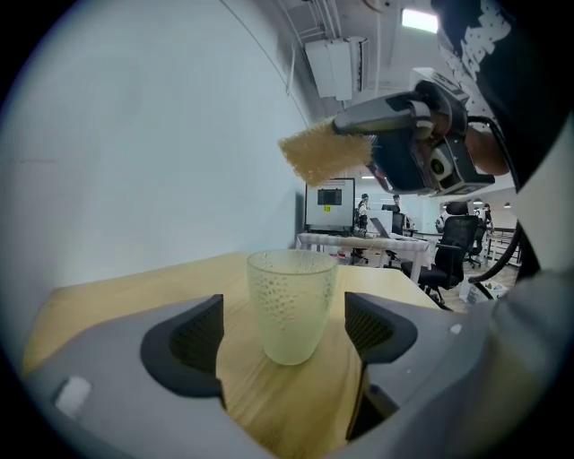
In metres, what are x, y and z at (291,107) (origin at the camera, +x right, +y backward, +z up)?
(0.046, -1.012, 1.133)

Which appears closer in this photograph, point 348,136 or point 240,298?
point 348,136

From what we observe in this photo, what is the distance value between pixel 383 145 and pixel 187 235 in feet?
1.621

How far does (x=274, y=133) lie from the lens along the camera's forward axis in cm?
80.0

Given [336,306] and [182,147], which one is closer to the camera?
[336,306]

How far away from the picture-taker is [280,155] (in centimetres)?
89.8

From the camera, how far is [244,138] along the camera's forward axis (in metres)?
0.553

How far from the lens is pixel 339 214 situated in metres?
1.054

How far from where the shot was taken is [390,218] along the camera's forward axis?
121.6 centimetres

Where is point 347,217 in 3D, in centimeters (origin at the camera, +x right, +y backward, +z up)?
(49.4, -103.4, 8.9)

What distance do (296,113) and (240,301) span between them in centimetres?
161.0

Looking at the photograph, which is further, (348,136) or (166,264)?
(166,264)

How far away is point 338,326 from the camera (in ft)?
0.490

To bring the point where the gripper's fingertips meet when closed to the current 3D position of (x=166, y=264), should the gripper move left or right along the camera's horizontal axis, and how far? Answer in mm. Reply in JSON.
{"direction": "left", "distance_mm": 341}

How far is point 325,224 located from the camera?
1.098 m

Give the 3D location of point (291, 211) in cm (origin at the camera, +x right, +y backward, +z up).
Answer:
(4.9, -113.7, 14.7)

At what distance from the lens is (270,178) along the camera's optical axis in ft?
2.606

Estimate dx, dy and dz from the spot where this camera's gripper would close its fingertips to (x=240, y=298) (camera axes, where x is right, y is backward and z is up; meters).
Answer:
(-0.085, -0.100, -0.068)

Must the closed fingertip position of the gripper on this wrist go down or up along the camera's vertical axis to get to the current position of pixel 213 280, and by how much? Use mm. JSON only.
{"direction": "down", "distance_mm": 62}

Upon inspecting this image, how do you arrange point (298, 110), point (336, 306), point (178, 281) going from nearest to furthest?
1. point (336, 306)
2. point (178, 281)
3. point (298, 110)

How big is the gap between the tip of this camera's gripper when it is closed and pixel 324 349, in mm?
86

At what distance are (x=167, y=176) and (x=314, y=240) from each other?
915 mm

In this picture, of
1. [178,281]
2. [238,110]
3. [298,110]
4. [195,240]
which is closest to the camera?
[178,281]

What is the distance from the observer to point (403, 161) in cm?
12.1

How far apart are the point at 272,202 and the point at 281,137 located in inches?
20.16

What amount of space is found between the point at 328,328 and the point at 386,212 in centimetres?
149.9

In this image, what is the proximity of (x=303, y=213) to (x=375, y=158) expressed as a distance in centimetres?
130.1
